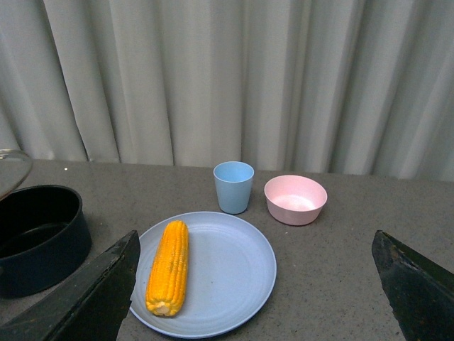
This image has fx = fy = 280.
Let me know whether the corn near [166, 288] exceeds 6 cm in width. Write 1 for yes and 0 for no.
0
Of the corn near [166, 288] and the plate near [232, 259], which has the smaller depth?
corn
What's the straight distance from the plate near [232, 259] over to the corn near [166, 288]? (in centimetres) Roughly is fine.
13
